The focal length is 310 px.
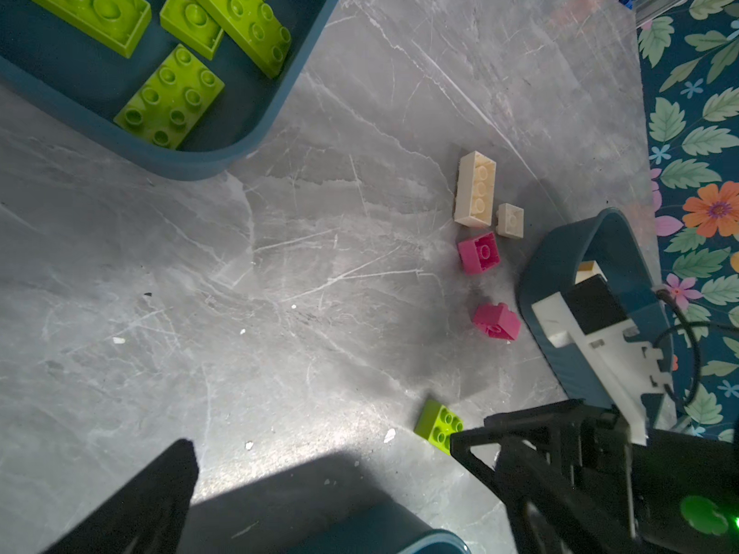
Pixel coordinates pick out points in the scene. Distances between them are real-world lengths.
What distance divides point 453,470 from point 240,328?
0.242 metres

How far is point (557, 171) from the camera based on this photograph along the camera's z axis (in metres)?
0.434

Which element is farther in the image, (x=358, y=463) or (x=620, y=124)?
(x=620, y=124)

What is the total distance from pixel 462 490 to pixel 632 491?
0.575ft

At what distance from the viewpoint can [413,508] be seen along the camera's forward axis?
0.910 ft

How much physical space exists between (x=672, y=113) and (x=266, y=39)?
0.751 m

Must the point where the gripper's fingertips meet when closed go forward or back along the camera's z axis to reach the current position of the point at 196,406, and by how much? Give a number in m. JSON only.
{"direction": "forward", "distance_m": 0.099}

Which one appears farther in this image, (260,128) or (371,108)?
(371,108)

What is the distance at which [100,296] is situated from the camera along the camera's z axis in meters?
0.170

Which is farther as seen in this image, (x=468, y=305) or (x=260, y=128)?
(x=468, y=305)

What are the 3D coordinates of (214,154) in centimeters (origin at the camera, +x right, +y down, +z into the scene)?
(-7.4, -5.4, 14.5)

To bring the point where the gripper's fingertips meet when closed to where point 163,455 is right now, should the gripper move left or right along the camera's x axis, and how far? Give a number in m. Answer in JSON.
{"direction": "left", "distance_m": 0.049}

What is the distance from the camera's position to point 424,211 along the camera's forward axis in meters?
0.303

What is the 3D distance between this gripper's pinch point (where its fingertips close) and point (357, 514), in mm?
198

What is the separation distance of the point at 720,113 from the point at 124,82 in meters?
0.842

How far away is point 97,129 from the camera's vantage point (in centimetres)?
12.3

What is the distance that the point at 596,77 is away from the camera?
20.14 inches

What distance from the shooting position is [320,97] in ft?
0.821

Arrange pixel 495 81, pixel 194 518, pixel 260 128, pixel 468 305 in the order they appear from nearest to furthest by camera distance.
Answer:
1. pixel 260 128
2. pixel 194 518
3. pixel 468 305
4. pixel 495 81

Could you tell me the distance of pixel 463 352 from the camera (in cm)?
32.0

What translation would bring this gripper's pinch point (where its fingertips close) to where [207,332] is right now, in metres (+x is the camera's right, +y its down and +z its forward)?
(-0.101, -0.017, 0.105)

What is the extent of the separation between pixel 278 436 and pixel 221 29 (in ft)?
0.851

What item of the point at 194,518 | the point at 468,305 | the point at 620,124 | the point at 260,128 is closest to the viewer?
the point at 260,128

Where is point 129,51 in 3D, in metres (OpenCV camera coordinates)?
(-0.140, -0.123, 0.173)

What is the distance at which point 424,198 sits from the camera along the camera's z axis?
304 millimetres

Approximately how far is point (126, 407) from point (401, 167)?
266 mm

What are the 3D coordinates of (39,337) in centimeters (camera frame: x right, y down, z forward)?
(-17.7, 3.0, 15.5)
